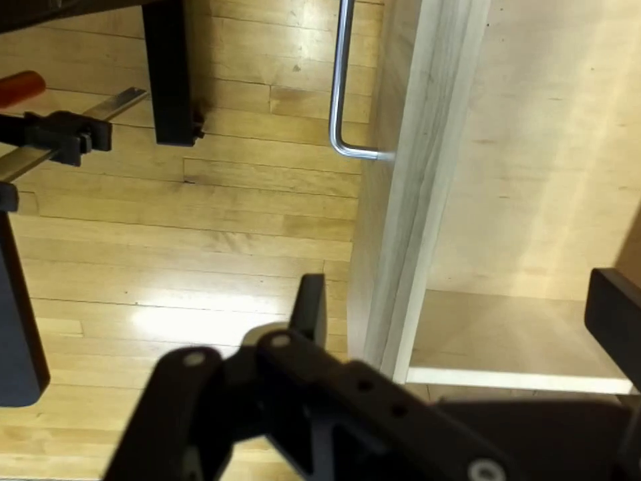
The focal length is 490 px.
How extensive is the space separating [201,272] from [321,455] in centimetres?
123.1

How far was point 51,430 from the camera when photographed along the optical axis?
1569mm

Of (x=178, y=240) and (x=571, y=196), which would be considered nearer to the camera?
(x=571, y=196)

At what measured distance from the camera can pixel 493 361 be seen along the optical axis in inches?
13.39

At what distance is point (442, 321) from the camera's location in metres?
0.368

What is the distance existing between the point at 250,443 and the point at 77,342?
0.623m

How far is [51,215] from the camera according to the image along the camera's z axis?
1.225 metres

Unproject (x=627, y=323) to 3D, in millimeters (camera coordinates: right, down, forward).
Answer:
(85, 23, 130)

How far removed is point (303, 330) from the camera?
12.7 centimetres

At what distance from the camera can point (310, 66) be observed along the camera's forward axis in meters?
1.038

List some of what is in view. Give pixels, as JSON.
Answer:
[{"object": "metal handle", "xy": [337, 94]}]

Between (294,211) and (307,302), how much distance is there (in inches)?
41.94

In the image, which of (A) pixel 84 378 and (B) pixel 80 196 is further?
(A) pixel 84 378

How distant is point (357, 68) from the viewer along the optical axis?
1024mm

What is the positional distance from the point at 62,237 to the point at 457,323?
114.6cm

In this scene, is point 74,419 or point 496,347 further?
point 74,419

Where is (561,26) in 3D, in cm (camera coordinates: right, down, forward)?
(14.7, -13.1, 28.9)

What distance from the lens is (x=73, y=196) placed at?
119.9cm
